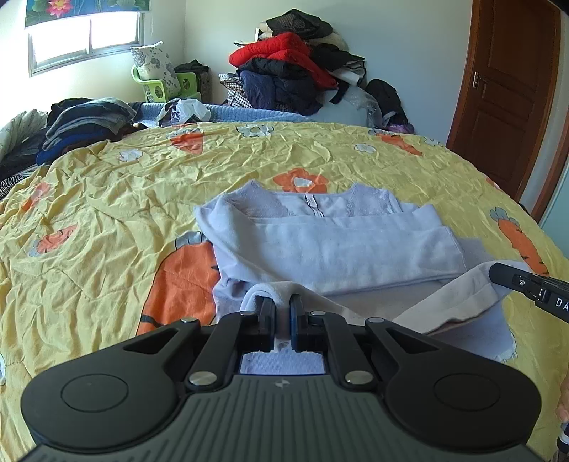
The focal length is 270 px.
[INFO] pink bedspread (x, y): not in frame
[INFO] depth at the yellow bedspread at 107,199: 36.1 cm
[INFO] depth reading for the spot at pixel 371,148: 62.6 cm
